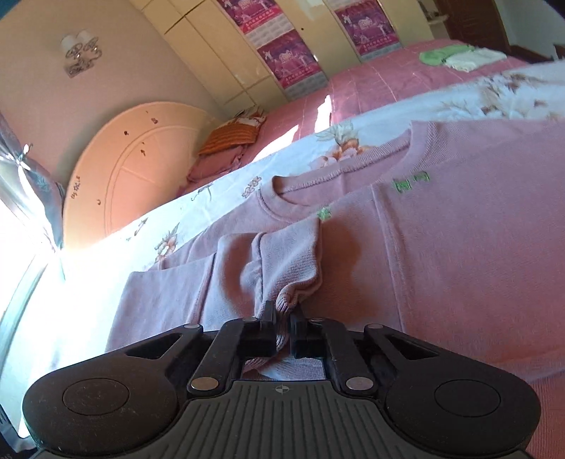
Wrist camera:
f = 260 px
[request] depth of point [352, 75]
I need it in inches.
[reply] Roughly 51.4 inches.
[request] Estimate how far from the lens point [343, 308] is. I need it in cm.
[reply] Roughly 16.2 centimetres.
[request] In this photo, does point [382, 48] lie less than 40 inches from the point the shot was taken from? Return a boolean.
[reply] False
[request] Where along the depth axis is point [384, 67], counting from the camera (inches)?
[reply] Roughly 45.1 inches.
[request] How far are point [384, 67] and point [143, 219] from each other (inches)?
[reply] Roughly 55.7 inches.
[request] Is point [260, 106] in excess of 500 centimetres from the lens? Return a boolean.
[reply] False
